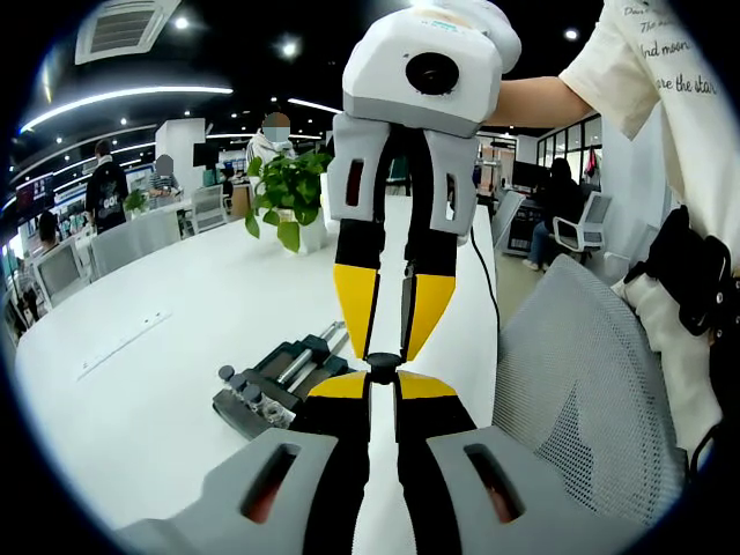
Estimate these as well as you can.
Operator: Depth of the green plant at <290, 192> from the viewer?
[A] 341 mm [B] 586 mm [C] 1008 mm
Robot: [B] 586 mm
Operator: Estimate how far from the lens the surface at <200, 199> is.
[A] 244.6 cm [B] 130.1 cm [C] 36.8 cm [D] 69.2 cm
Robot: [A] 244.6 cm
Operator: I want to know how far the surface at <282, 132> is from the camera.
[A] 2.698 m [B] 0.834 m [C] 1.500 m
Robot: [C] 1.500 m
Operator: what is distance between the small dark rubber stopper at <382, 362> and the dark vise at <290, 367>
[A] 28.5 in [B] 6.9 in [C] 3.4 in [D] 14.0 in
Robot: [B] 6.9 in
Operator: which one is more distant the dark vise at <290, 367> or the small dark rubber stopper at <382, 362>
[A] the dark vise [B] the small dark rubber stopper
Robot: [A] the dark vise
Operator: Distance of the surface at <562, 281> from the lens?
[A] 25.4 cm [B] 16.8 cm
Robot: [A] 25.4 cm
